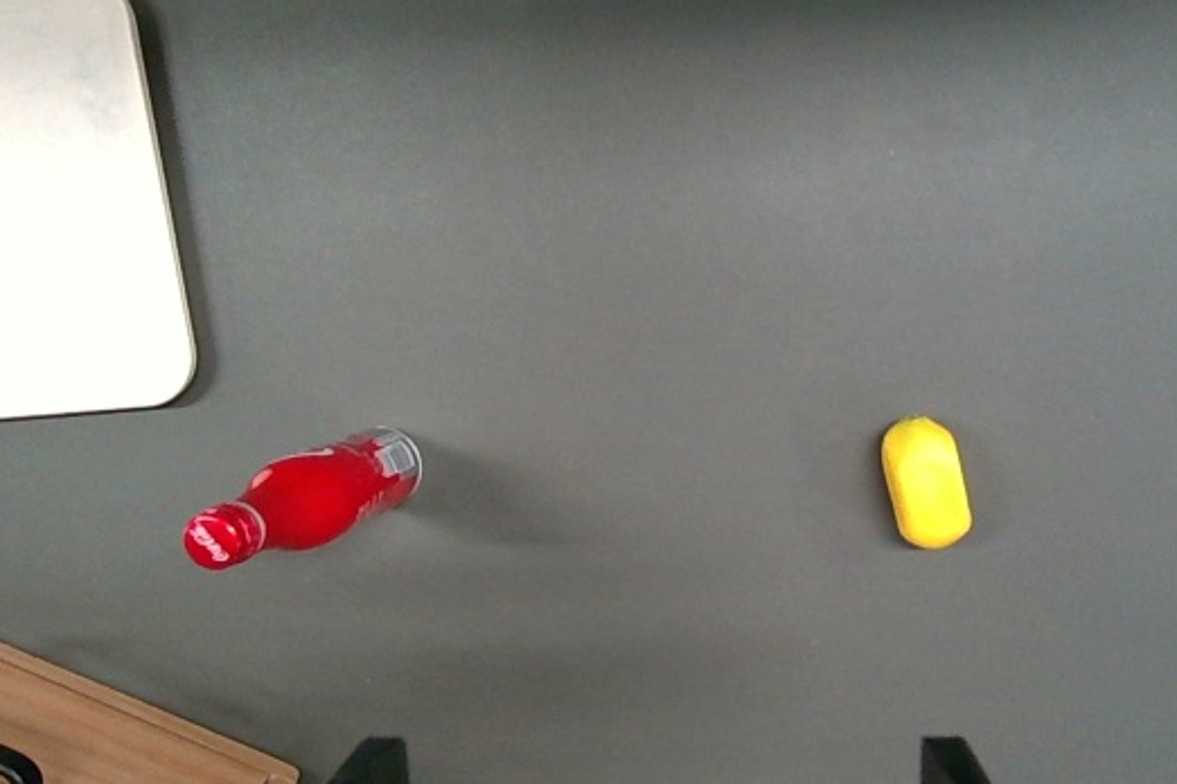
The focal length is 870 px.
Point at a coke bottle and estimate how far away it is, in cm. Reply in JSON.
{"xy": [307, 501], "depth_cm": 44.0}
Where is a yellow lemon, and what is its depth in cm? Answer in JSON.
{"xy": [925, 480], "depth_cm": 51.1}
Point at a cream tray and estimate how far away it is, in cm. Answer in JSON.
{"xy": [68, 185], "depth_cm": 54.1}
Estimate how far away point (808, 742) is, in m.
0.591
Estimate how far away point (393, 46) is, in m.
0.520
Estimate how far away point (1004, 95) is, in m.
0.514
